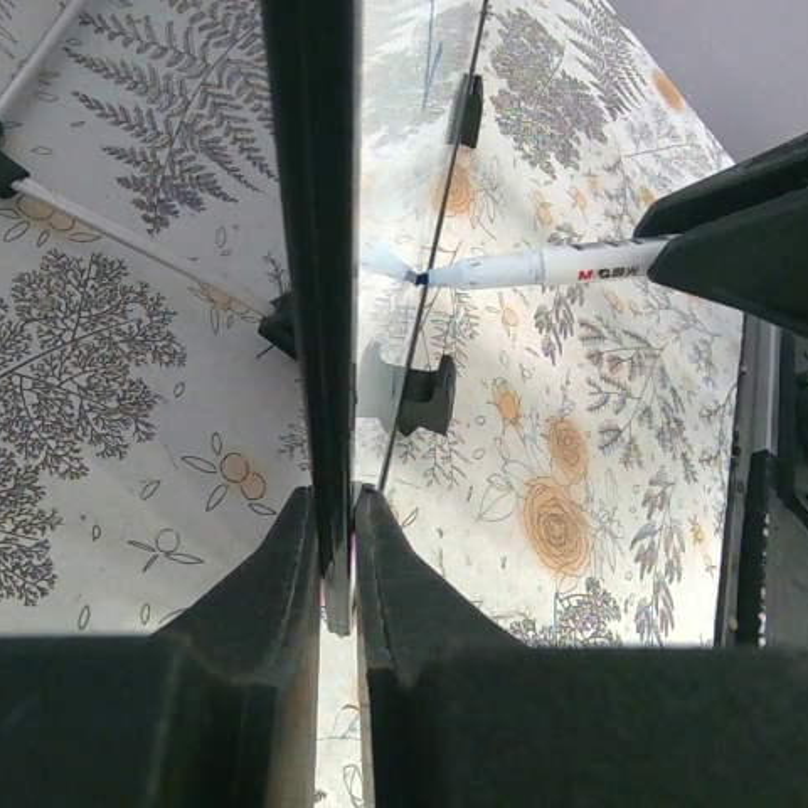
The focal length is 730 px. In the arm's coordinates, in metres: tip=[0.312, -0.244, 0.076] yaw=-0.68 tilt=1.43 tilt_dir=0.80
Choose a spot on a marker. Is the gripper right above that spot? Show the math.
Marker: pixel (546, 263)
Spot straight below the gripper: (204, 582)
Error right in the image ≈ 0.042 m
Error up in the image ≈ 0.065 m
Image right, in the arm's axes = (cos(yaw), sin(yaw)) = (cos(-0.68), sin(-0.68)) = (0.778, -0.629)
Image up, in the arm's axes = (-sin(yaw), cos(yaw)) = (0.629, 0.778)
Move = error right · image right + error up · image up = 0.042 · (0.778, -0.629) + 0.065 · (0.629, 0.778) = (0.074, 0.024) m
Target = tip + move = (0.312, -0.244) + (0.074, 0.024) = (0.386, -0.220) m
Length of the move = √(0.074² + 0.024²) = 0.078 m
Lined up (within 0.02 m)? 0.078 ≥ 0.02, so no
